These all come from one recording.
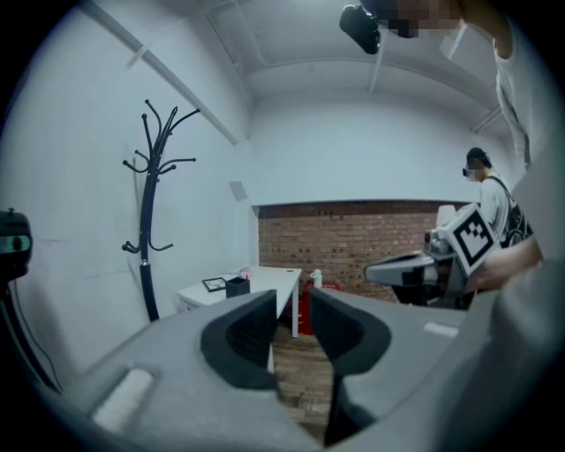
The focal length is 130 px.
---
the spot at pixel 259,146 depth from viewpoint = 141 cm
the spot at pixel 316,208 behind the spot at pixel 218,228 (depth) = 30 cm
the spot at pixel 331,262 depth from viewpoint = 132 cm
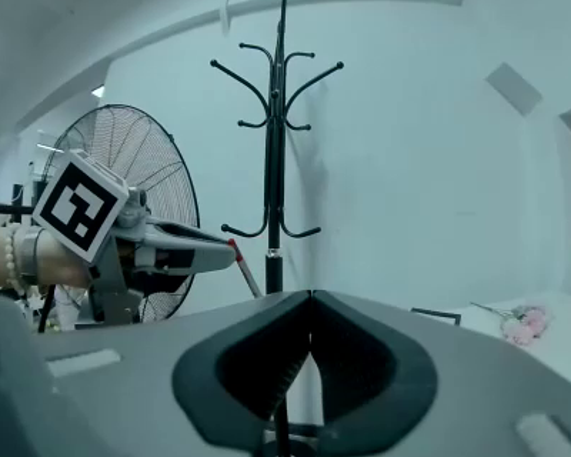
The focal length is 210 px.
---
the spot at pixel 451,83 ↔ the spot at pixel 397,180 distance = 47 cm
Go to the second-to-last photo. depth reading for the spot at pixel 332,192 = 122 cm
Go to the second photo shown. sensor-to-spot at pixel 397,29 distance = 59 cm
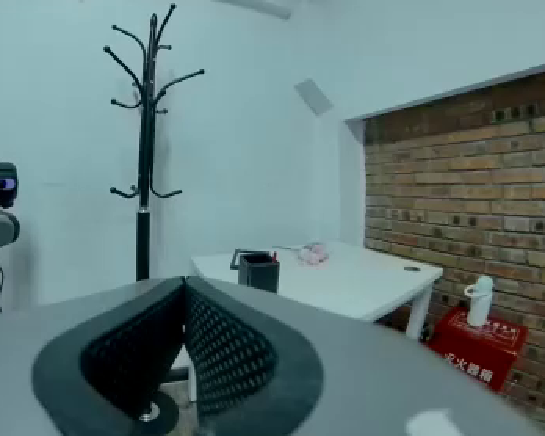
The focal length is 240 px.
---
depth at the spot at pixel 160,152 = 90 cm
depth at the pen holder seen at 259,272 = 64 cm
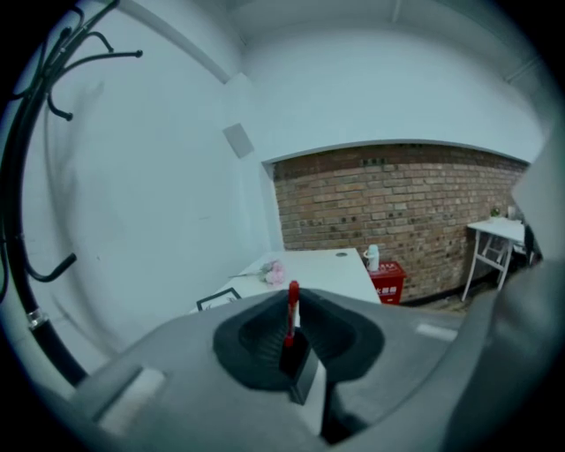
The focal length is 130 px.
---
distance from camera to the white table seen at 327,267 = 57 cm
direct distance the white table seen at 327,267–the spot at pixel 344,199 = 55 cm
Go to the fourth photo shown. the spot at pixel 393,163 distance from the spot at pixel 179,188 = 128 cm
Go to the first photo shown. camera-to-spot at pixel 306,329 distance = 114 cm
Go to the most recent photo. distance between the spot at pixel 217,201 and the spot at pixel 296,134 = 64 cm
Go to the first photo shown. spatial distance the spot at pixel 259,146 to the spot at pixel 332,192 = 100 cm
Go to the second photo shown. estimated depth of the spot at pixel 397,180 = 67 cm
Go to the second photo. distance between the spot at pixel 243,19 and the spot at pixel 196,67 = 35 cm
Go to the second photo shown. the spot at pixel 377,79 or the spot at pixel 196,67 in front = the spot at pixel 377,79
